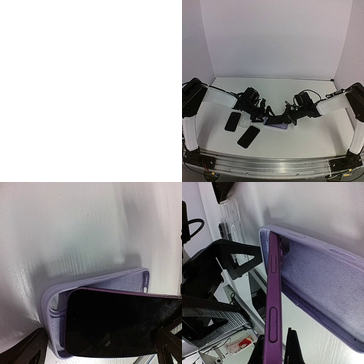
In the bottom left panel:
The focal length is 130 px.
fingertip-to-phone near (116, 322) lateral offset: 1.3 centimetres to the right.
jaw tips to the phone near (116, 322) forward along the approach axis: 1.1 centimetres.
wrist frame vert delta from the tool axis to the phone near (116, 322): 0.5 centimetres up.
